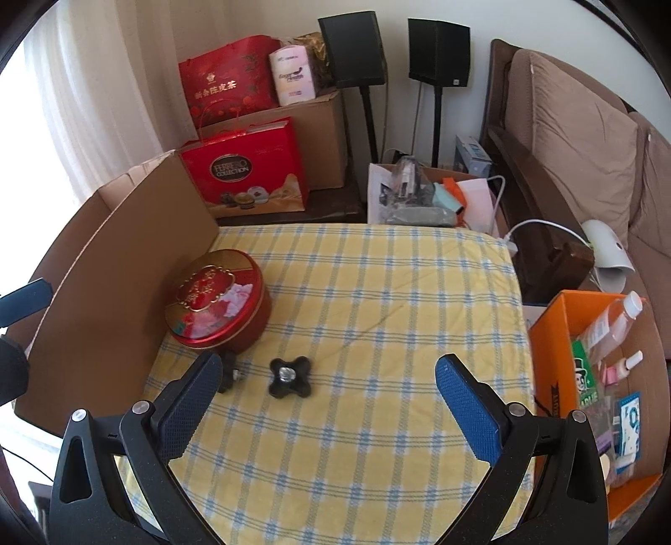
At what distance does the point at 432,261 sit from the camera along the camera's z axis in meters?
0.274

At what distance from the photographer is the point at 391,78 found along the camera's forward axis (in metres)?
0.677

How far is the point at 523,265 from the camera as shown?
16.27 inches

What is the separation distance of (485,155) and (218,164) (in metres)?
0.798

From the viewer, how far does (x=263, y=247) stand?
1.070ft

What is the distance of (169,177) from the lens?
9.62 inches

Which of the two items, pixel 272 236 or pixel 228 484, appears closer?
pixel 228 484

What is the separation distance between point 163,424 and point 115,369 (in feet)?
0.685

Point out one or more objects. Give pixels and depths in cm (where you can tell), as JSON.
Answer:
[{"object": "tin", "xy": [218, 298], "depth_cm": 21.9}, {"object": "brown sofa", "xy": [586, 138]}, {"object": "orange box", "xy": [557, 356]}]

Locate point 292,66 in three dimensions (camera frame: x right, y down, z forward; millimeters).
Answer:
(-89, -522, 475)

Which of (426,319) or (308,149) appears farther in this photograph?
(308,149)

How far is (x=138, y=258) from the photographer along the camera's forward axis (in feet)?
0.703

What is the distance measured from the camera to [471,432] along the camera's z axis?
6.7 cm

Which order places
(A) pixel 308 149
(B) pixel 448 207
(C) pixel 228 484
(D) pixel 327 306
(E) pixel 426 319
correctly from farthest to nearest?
(A) pixel 308 149 > (B) pixel 448 207 > (D) pixel 327 306 > (E) pixel 426 319 > (C) pixel 228 484

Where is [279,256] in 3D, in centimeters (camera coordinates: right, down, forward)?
(-6.1, -2.6, 31.1)

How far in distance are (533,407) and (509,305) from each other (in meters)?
0.111

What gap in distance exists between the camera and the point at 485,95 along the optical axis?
64.0 centimetres

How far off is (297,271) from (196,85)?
587 mm
